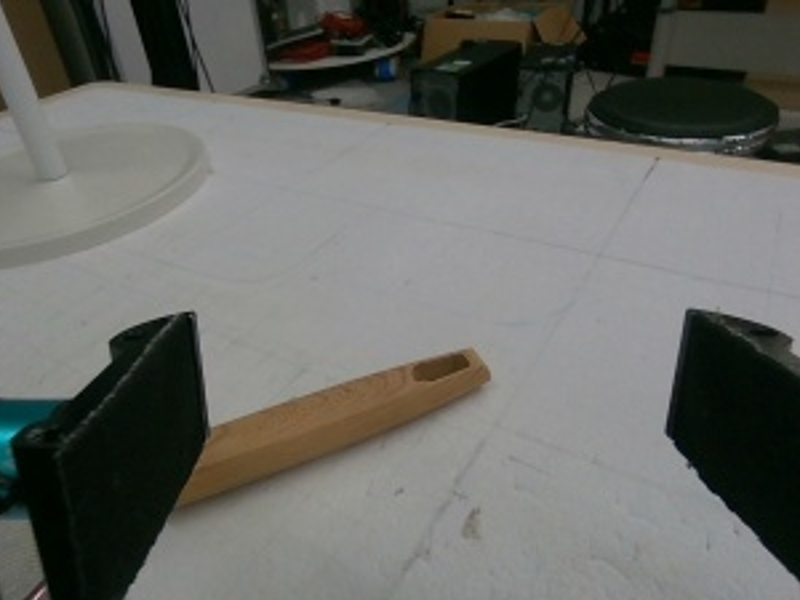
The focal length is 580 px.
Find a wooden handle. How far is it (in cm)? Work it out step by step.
Pixel: (294, 433)
Opposite edges: (317, 393), (336, 448)
Size in pixels = √((336 - 317)² + (448 - 393)²) = 58 px
Physical size ≈ 2.0 cm
Depth = focal length · physical size / size in pixels = 580 · 2.0 / 58 = 20.0 cm
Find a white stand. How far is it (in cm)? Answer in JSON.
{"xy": [28, 206], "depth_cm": 36.7}
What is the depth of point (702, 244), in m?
0.284
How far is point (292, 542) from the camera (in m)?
0.173
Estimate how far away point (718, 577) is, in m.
0.153
